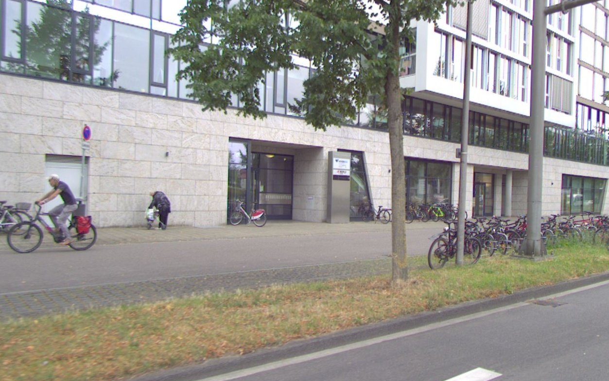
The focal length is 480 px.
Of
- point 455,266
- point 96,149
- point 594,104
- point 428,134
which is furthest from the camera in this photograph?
point 594,104

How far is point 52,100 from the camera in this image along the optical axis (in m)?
16.7

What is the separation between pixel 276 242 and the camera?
1526 cm

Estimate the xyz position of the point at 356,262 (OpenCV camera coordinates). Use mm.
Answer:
(1260, 1671, 11549)

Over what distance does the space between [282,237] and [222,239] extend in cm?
224

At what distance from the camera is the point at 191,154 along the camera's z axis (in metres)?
19.6

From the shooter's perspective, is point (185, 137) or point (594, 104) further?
point (594, 104)

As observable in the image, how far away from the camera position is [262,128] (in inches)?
852

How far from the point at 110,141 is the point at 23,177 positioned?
9.73 feet

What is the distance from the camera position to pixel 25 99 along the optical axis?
16.2m

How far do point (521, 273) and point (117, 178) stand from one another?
14302mm

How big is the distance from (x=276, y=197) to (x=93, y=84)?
34.1 feet

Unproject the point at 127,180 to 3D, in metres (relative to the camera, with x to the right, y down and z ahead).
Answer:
(-6.52, -0.34, 18.14)

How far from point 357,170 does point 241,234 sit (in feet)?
33.4

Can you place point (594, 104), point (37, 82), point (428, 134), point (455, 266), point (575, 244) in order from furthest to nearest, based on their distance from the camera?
1. point (594, 104)
2. point (428, 134)
3. point (37, 82)
4. point (575, 244)
5. point (455, 266)

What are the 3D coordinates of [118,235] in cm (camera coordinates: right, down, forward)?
(-580, 137, 1539)

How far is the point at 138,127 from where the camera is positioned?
18.3 m

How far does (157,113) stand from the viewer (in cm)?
1881

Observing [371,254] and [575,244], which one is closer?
[371,254]

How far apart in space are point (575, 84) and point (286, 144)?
25.1 meters

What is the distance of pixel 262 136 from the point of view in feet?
71.0

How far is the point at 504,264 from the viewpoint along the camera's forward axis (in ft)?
33.0

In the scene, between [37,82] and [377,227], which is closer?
[37,82]
